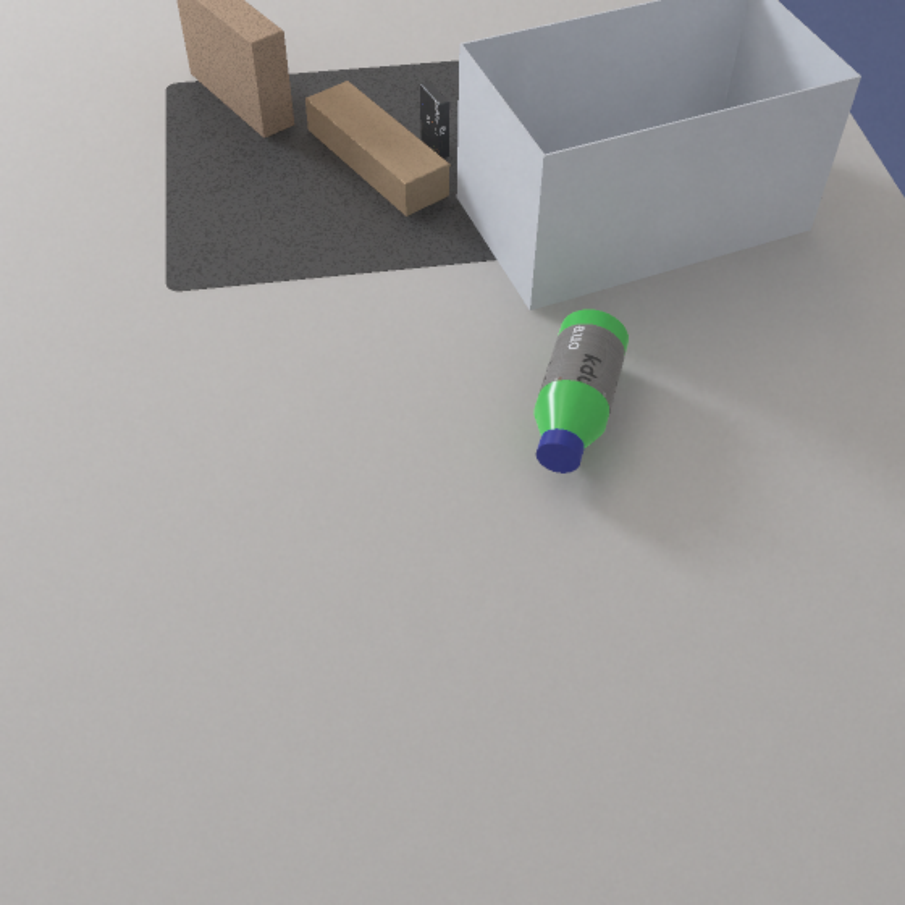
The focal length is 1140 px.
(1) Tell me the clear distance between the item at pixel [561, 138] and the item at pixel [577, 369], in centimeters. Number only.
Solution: 4.7
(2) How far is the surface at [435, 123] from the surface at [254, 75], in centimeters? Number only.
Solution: 15.7
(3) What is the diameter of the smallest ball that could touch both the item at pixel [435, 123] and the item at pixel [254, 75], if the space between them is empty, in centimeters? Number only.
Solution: 11.5
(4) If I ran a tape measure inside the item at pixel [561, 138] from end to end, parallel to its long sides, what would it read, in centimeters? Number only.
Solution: 25.2
